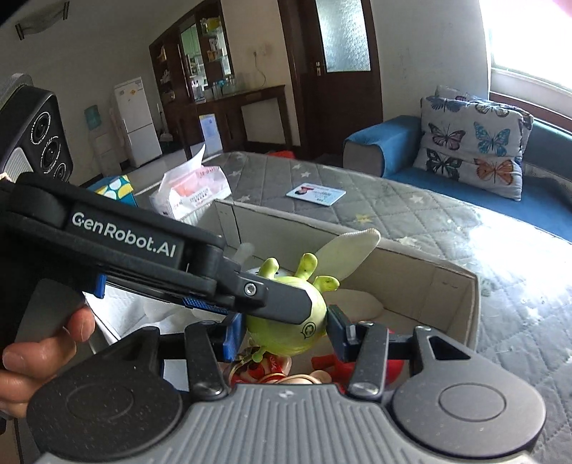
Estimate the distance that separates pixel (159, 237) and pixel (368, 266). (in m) 0.174 m
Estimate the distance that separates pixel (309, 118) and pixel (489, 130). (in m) 1.660 m
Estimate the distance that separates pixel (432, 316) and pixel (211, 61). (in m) 3.615 m
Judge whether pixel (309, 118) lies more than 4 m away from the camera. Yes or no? No
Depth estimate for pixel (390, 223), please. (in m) 0.331 m
